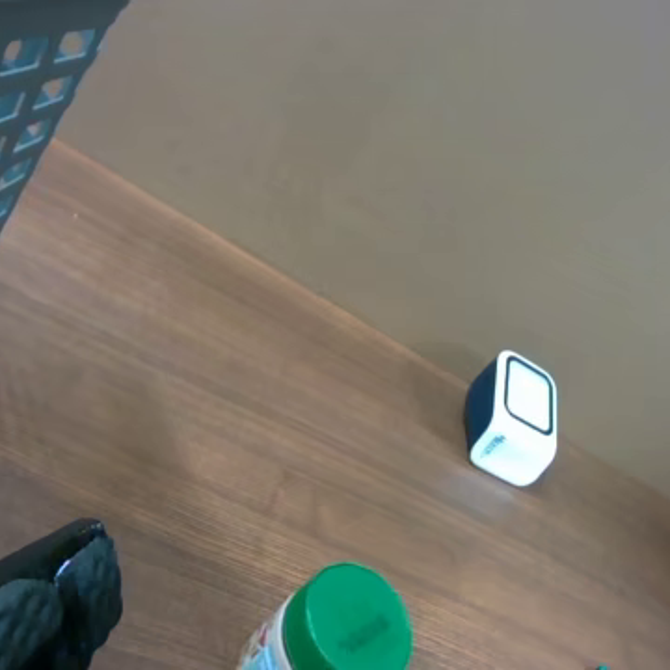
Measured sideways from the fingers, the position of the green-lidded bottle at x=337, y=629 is 2.4 cm left.
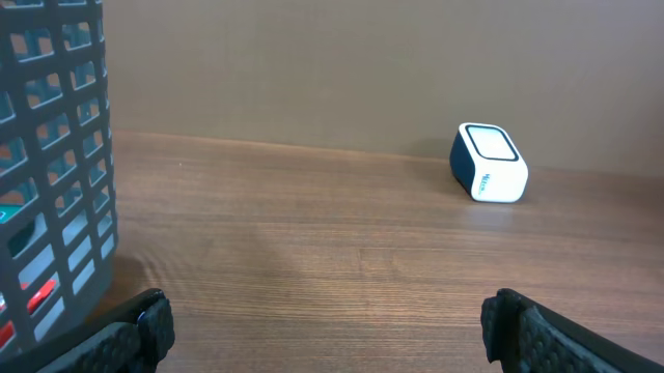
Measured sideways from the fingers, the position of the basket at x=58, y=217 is 16.9 cm left.
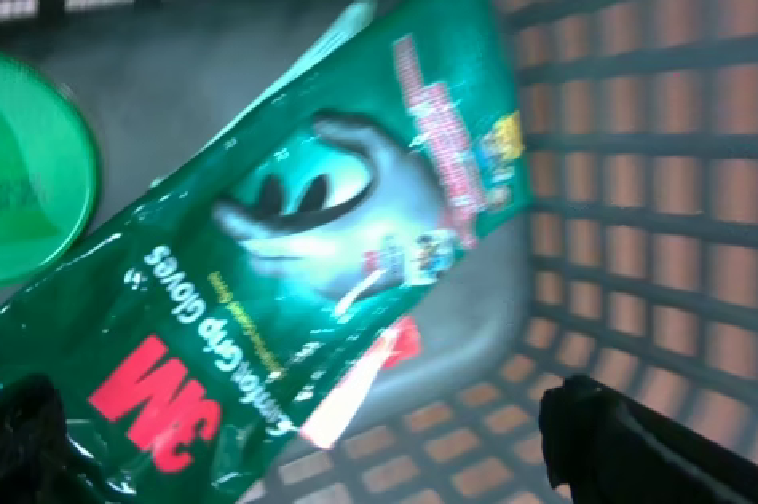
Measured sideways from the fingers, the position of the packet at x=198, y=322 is 4.0 cm left.
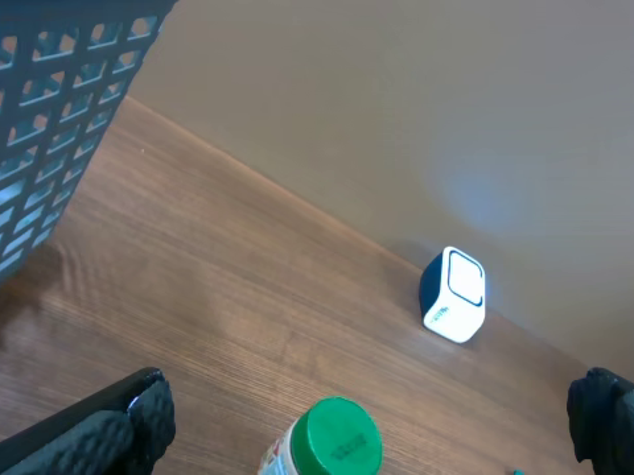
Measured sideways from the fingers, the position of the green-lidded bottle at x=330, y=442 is 2.2 cm left.
